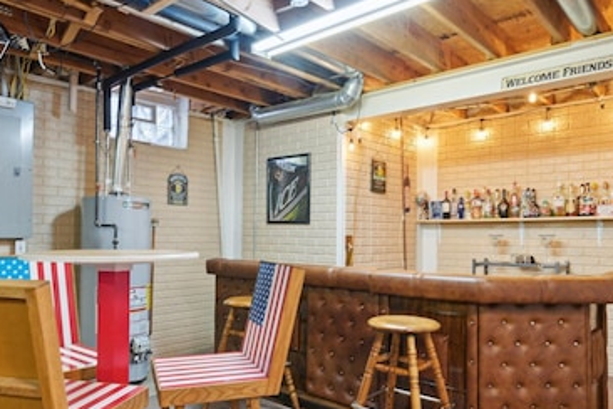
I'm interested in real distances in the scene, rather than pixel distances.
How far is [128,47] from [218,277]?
2038 millimetres

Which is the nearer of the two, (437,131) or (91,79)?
(91,79)

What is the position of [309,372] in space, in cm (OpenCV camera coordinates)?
(1, 120, 348)

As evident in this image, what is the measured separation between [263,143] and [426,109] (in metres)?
1.94

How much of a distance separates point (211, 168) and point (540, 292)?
3.82 metres

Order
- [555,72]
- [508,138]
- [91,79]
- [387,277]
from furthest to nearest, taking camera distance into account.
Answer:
[508,138], [91,79], [555,72], [387,277]

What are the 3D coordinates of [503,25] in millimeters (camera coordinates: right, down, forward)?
(1625, -1475, 4247)

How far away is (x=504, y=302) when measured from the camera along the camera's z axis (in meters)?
2.74

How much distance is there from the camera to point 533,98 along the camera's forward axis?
4875mm

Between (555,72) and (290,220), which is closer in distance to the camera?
(555,72)

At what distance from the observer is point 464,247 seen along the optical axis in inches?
224

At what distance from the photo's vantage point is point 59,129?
14.2ft

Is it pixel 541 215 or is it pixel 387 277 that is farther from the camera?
pixel 541 215

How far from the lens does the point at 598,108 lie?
16.4 ft

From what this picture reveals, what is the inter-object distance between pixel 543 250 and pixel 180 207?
150 inches

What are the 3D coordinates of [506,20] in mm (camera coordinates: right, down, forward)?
(1615, -1482, 4153)

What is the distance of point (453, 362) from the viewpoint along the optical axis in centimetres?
288

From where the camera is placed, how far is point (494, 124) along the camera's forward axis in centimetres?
564

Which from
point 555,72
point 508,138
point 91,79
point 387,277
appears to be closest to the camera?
point 387,277

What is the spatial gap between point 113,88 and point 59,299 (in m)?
2.64

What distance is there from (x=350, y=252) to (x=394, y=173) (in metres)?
1.22

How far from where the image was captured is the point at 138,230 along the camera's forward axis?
166 inches

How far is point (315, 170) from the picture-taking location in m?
5.12
